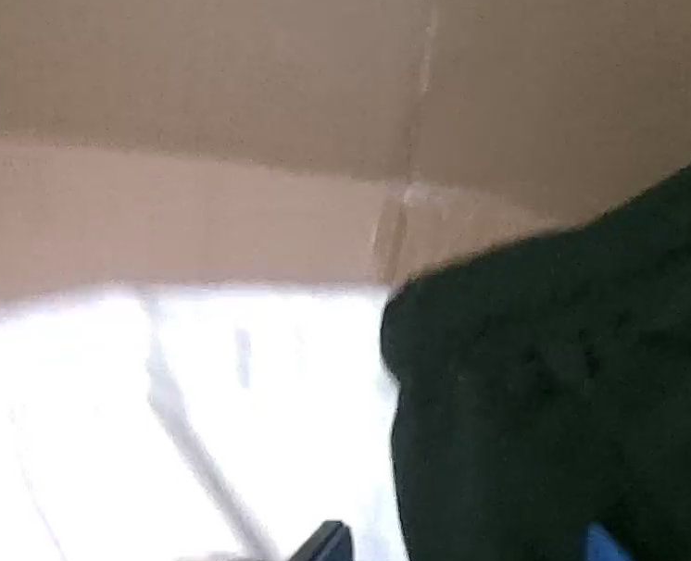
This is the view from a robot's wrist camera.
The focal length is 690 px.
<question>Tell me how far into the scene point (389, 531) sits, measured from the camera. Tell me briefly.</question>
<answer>Maybe 0.202 m.</answer>
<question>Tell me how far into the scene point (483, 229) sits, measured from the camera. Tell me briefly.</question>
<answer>Depth: 0.302 m.</answer>
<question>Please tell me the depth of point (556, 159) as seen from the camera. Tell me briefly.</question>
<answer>Its depth is about 0.294 m.</answer>
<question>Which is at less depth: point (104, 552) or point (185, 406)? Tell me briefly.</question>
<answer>The nearer one is point (104, 552).</answer>
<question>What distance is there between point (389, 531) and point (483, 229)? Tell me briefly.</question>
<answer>The distance is about 0.149 m.</answer>
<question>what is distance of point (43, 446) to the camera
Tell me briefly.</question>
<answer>Point (43, 446) sits about 0.216 m away.</answer>
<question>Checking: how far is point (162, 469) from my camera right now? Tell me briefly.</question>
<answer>About 0.212 m.</answer>
